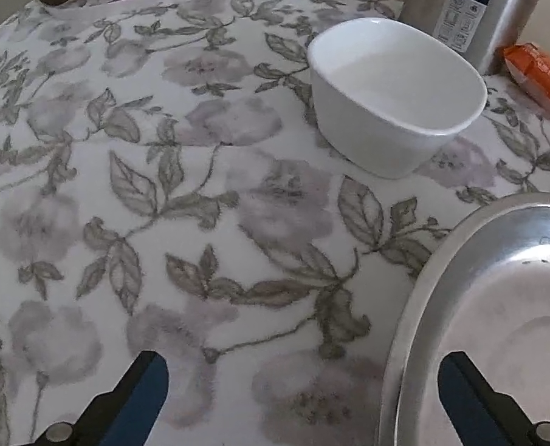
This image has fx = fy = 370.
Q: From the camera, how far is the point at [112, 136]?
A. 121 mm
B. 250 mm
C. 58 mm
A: B
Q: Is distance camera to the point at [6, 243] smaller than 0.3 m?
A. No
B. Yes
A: B
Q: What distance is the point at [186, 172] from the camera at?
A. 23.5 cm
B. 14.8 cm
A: A
